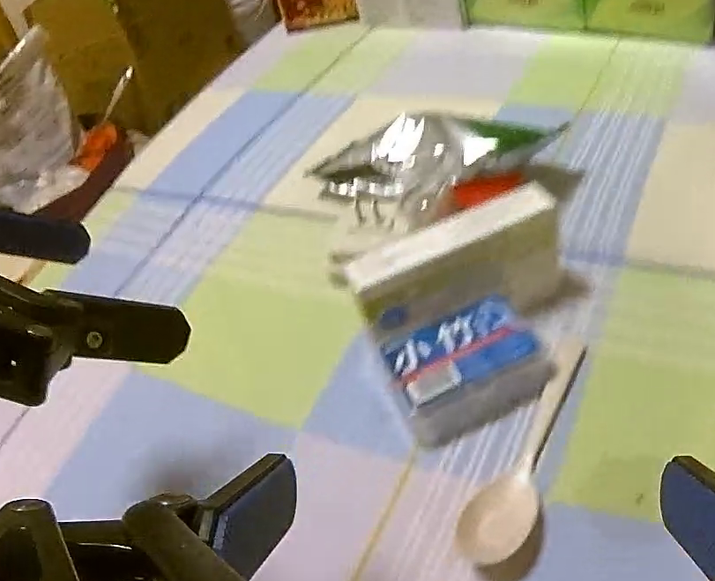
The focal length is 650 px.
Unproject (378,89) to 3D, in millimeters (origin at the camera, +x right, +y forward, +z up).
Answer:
(17, 636, 199)

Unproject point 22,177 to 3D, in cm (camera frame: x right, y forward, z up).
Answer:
(-68.5, 120.0, 22.5)

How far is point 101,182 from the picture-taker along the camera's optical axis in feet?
3.844

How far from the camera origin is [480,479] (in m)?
0.325

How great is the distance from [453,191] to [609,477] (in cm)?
19.6

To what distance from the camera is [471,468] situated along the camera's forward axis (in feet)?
1.087

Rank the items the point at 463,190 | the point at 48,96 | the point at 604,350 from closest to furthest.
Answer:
the point at 604,350, the point at 463,190, the point at 48,96

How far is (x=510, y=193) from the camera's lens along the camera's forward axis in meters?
0.370

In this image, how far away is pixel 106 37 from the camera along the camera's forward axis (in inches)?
47.84

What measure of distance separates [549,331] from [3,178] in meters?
1.193

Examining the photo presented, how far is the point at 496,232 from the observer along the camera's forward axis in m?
0.351

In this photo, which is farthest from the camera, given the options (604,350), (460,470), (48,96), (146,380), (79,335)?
(48,96)

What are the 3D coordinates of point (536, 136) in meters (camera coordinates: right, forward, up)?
(0.121, 0.435, 0.107)

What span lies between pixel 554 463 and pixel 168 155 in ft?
1.635

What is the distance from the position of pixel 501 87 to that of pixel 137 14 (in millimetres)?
948

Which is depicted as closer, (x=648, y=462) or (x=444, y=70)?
(x=648, y=462)

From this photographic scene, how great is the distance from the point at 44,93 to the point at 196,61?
38.9cm

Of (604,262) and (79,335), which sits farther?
(604,262)

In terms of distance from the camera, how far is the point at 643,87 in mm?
536

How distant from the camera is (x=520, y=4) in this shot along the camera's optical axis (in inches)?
25.02

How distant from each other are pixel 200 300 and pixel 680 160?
0.379 meters

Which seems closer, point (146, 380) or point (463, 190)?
point (463, 190)

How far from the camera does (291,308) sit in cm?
45.3
